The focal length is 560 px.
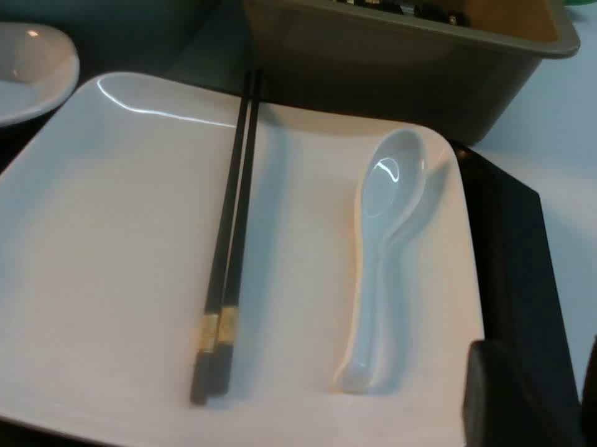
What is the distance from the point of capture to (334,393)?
0.230 m

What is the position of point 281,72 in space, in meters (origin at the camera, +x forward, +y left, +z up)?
(0.380, 0.011, 0.100)

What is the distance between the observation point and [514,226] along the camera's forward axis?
292 mm

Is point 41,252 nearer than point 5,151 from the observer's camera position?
Yes

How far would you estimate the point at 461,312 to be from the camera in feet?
0.862

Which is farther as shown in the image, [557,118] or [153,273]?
[557,118]

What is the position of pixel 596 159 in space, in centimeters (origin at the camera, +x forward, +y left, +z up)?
(40.1, -21.9, 4.7)

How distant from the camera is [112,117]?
13.93 inches

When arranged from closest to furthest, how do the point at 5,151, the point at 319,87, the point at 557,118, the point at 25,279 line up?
the point at 25,279 < the point at 5,151 < the point at 319,87 < the point at 557,118

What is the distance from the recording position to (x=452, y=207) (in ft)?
1.037

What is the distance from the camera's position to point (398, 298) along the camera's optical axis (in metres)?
0.270

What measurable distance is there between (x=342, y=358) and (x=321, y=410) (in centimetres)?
2.8

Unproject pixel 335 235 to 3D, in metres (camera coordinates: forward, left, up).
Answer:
(0.301, -0.020, -0.006)

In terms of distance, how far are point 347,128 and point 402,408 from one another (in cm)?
19.8

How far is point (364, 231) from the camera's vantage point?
0.988 ft

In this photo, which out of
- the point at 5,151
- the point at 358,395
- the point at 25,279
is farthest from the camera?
the point at 5,151

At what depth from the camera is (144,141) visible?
347 mm

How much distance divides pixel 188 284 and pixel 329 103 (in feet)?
0.601

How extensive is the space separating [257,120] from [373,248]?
121 millimetres

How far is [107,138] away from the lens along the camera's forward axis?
34.5 cm

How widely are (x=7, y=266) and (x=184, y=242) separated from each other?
0.078 metres

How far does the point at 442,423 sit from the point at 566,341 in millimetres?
70

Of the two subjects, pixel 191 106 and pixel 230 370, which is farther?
pixel 191 106
